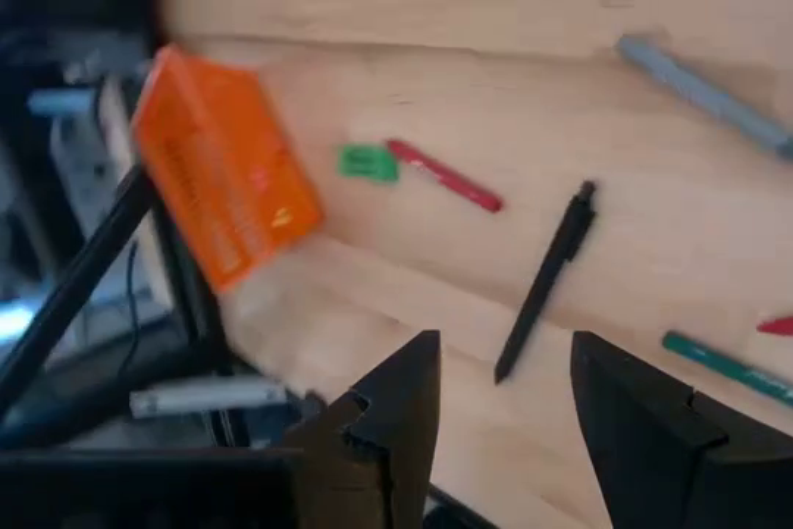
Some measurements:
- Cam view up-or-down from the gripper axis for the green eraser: up
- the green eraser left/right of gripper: left
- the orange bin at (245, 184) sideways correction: left by 0.162 m
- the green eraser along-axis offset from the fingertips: 0.214 m
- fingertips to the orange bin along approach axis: 0.228 m
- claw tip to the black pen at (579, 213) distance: 0.135 m
